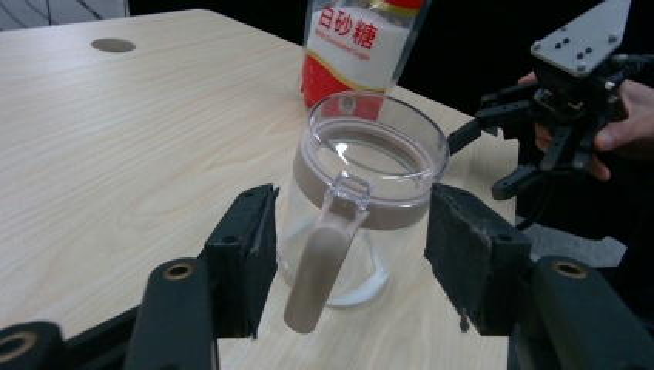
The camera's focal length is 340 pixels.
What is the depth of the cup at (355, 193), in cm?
18.8
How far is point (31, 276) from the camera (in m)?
0.183
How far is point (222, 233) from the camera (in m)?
0.075
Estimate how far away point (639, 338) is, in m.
0.049
